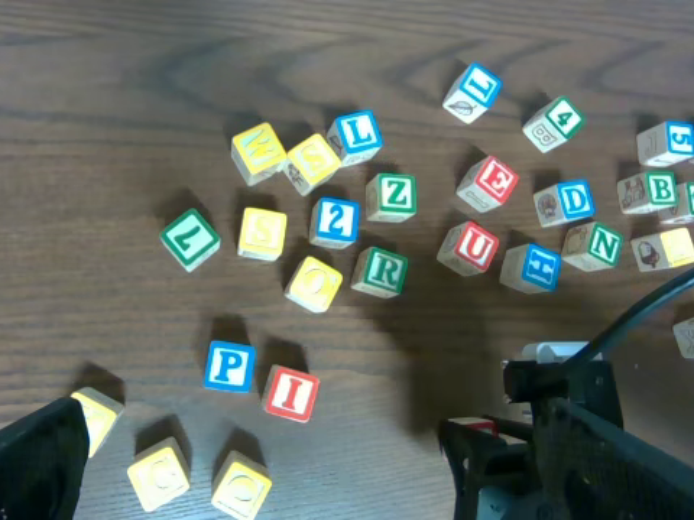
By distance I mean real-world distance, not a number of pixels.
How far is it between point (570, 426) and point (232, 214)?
0.300 meters

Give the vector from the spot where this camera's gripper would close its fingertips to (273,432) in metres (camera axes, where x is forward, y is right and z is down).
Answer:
(0.240, -0.044, 0.091)

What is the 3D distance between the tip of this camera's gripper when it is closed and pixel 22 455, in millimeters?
50

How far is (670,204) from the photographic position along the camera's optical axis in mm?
426

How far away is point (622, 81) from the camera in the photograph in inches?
18.73

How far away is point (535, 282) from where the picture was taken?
0.376 m

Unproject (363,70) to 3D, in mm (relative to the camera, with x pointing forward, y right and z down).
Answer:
(400, 13, -161)

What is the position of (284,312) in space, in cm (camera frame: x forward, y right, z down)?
(35.0, -4.8, 3.9)

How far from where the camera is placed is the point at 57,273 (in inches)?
12.21

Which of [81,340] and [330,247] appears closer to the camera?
[81,340]

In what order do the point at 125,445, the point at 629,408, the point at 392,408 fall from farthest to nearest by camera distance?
1. the point at 629,408
2. the point at 392,408
3. the point at 125,445

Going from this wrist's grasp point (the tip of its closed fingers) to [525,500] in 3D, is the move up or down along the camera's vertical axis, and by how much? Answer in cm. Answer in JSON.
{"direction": "down", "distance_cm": 9.3}

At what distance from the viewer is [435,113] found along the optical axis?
1.354ft

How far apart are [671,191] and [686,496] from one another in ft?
1.450

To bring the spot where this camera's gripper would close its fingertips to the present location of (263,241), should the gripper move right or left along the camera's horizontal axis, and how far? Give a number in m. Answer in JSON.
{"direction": "left", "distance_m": 0.049}

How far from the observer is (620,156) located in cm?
46.0

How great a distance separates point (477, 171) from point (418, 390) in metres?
0.178

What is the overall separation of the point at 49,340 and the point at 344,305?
21.0 cm

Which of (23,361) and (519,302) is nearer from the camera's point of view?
(23,361)

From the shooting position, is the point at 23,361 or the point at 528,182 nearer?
the point at 23,361

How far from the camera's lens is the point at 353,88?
0.395 metres

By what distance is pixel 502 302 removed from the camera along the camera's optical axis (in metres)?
0.401

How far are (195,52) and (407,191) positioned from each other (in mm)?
199

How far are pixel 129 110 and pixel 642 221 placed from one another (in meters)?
0.457

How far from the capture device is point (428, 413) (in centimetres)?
36.9

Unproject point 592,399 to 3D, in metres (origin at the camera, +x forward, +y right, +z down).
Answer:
(0.255, 0.127, 0.073)

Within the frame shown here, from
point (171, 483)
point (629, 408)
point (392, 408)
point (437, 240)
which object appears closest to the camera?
point (171, 483)
